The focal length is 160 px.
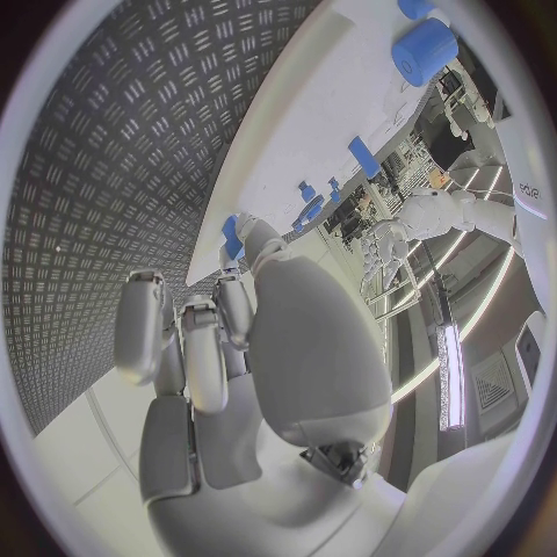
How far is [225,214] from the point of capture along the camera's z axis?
0.116 metres

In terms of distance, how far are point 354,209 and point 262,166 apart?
1.800 m

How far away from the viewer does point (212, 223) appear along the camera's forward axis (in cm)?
11.5

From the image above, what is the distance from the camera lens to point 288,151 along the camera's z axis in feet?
0.277

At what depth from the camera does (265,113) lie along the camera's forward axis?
0.060m

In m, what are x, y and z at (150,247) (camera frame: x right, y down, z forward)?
(-0.085, -0.017, 0.088)

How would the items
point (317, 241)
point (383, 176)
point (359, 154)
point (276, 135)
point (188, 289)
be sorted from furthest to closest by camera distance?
point (317, 241), point (383, 176), point (188, 289), point (359, 154), point (276, 135)

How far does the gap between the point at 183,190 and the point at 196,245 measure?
0.055 m

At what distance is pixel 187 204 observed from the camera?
0.088 m

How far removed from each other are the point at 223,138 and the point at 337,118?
0.076 m

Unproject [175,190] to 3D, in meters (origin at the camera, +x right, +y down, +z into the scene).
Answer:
(-0.055, -0.040, 0.074)

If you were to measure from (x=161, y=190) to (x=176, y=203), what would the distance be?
15 millimetres

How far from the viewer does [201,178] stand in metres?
0.081

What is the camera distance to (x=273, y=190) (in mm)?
117

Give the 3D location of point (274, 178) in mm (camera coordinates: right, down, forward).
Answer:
(1, -56, 102)

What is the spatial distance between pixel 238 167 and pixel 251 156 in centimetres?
1.0

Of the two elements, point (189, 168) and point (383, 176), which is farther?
point (383, 176)

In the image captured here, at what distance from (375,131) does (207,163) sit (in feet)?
0.790

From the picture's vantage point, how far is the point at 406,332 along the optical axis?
199.9cm

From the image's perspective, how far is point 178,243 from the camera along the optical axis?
0.361 feet

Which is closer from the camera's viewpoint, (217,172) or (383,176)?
(217,172)

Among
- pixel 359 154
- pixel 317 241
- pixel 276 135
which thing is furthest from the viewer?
pixel 317 241

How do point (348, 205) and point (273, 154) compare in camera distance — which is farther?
point (348, 205)
